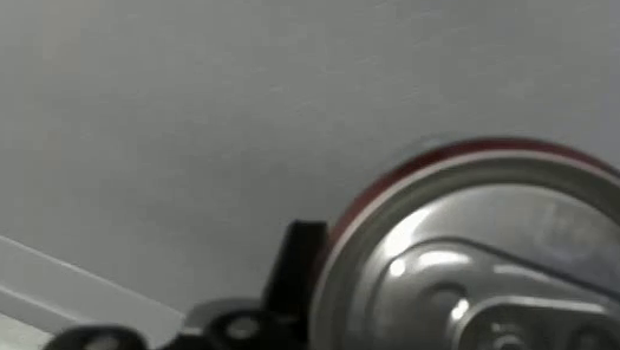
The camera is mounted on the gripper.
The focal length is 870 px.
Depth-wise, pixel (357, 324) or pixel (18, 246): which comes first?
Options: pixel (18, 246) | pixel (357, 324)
pixel (357, 324)
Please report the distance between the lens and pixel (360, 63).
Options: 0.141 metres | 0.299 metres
0.299 metres
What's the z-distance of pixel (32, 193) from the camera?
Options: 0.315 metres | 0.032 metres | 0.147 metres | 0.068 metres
0.315 metres
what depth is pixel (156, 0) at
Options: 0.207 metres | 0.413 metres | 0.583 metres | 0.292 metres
0.292 metres
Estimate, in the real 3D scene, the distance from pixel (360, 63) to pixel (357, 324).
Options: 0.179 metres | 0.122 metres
0.179 metres
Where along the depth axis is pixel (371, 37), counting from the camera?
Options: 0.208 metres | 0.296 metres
0.296 metres
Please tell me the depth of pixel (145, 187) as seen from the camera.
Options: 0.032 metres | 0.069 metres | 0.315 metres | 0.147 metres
0.315 metres
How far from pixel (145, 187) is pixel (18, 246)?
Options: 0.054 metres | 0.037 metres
0.054 metres
